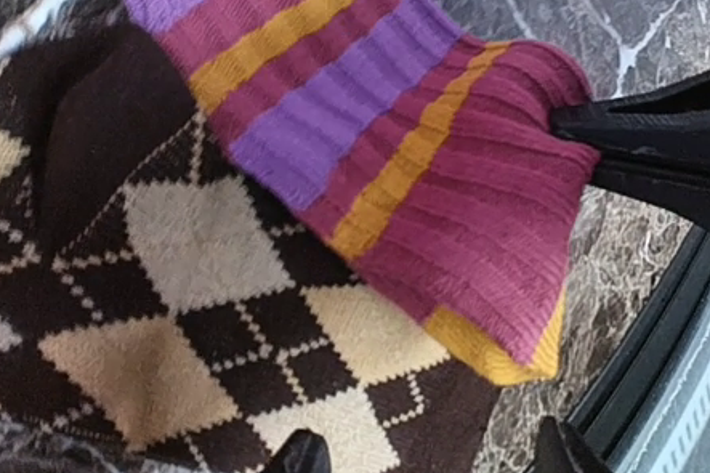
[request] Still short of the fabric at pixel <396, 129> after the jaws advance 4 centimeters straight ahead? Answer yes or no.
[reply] yes
